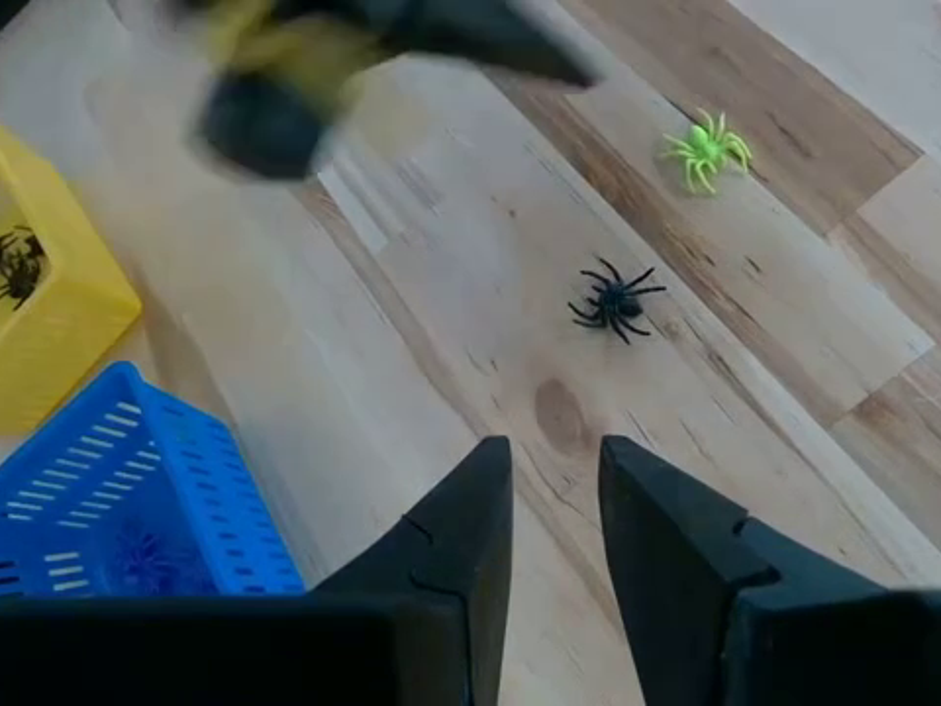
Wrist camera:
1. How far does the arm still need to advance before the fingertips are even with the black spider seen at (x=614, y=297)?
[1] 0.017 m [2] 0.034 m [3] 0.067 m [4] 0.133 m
4
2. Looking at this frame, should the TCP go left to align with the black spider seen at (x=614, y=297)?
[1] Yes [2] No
2
